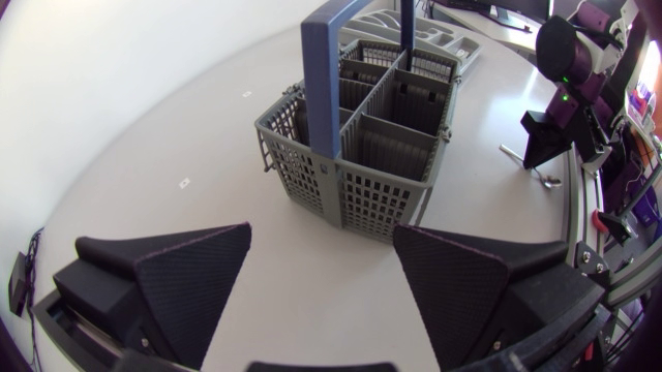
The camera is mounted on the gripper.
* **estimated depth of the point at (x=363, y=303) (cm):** 19.6
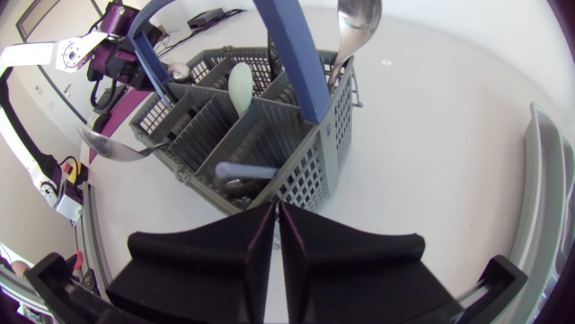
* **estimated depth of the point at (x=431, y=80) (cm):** 26.0
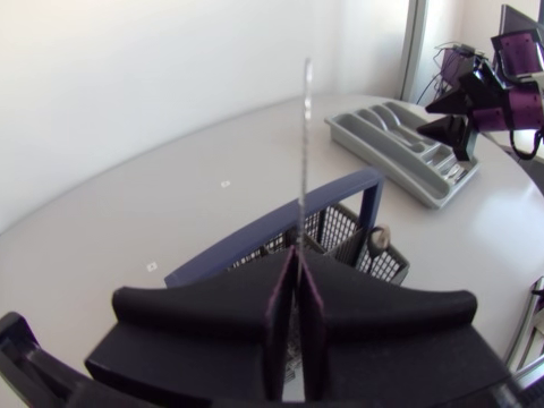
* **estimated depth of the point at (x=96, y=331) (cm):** 30.9
